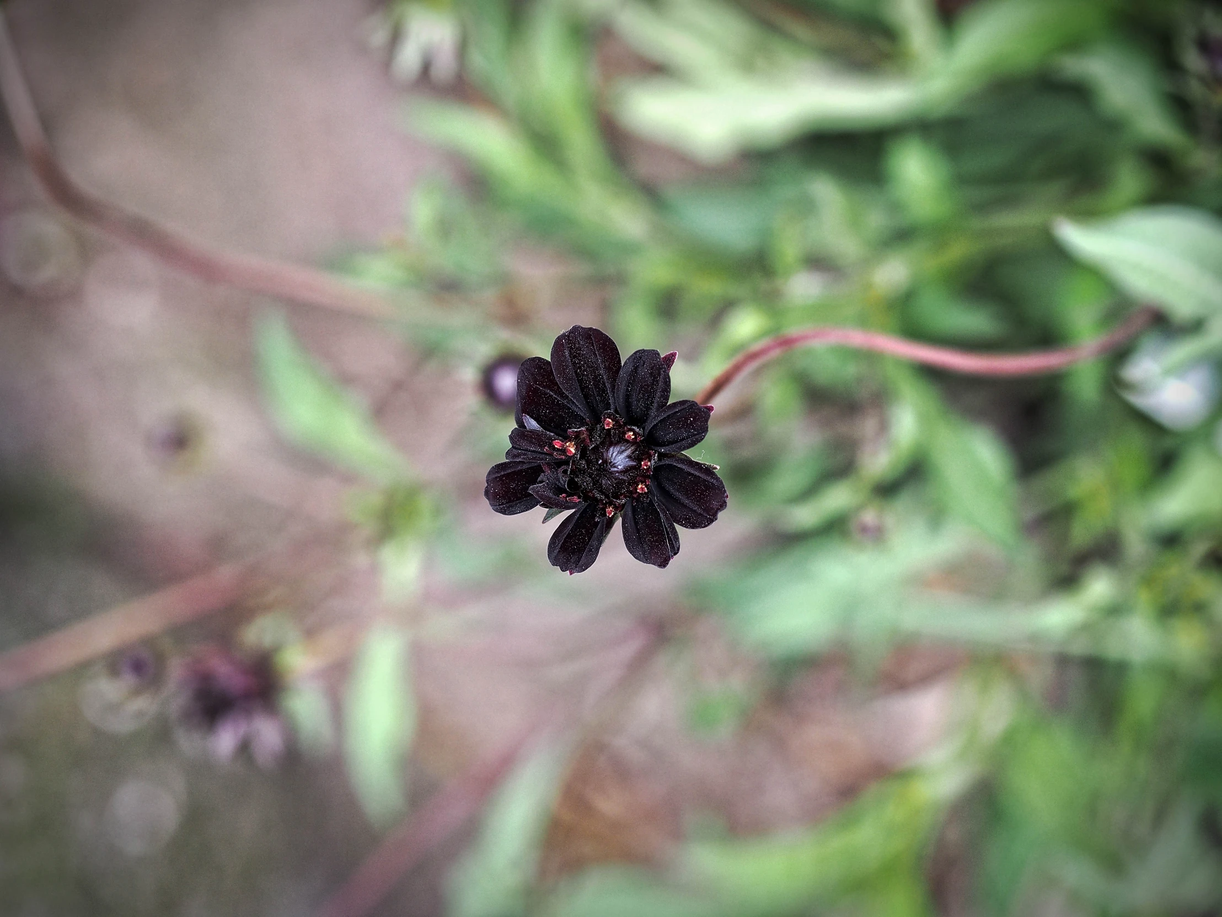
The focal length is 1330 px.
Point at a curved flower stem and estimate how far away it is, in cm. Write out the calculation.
Location: (934, 350)
Edge pixels: (696, 398), (1161, 313)
Apparent size = sqrt((1161 - 696)**2 + (398 - 313)**2) = 473 px
Real size ~ 7.5 cm
Depth = focal length * real size / apparent size = 1330 * 7.5 / 473 = 21.1 cm
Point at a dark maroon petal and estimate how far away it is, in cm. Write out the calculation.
Location: (585, 369)
Edge pixels: (578, 325), (594, 421)
Apparent size = sqrt((594 - 578)**2 + (421 - 325)**2) = 97 px
Real size ~ 1.5 cm
Depth = focal length * real size / apparent size = 1330 * 1.5 / 97 = 20.6 cm
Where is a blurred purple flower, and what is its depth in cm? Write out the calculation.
Location: (232, 704)
Edge pixels: (192, 655), (279, 762)
Apparent size = sqrt((279 - 192)**2 + (762 - 655)**2) = 138 px
Real size ~ 3.0 cm
Depth = focal length * real size / apparent size = 1330 * 3.0 / 138 = 28.9 cm
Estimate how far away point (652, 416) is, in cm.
19.7
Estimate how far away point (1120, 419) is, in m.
0.32
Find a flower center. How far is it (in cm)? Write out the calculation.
Location: (609, 463)
Edge pixels: (606, 513), (614, 415)
Apparent size = sqrt((614 - 606)**2 + (513 - 415)**2) = 98 px
Real size ~ 1.5 cm
Depth = focal length * real size / apparent size = 1330 * 1.5 / 98 = 20.4 cm
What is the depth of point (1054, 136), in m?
0.35
